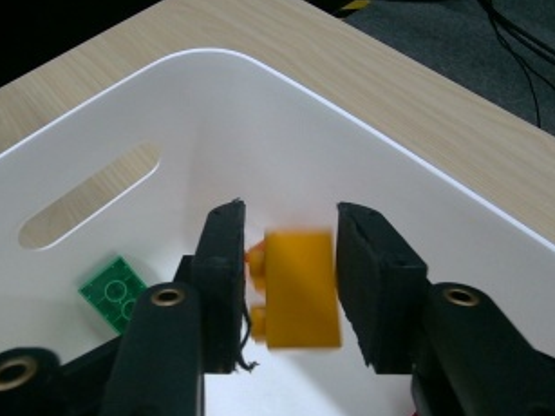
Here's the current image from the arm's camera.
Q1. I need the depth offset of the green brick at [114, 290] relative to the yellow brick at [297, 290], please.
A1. About 143 millimetres

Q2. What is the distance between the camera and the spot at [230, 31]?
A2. About 426 millimetres

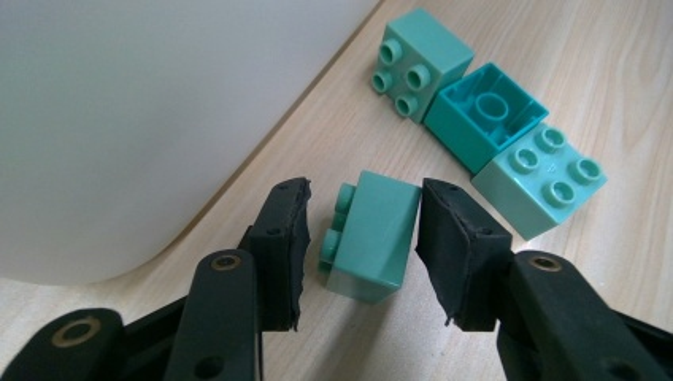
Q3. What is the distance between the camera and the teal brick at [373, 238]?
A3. About 95 millimetres

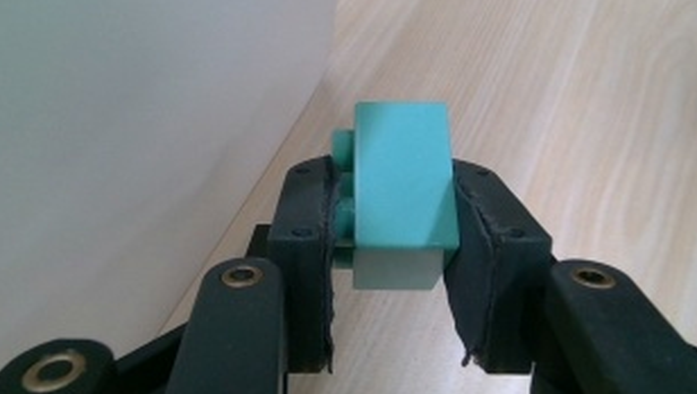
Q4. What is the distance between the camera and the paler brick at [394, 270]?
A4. About 95 millimetres

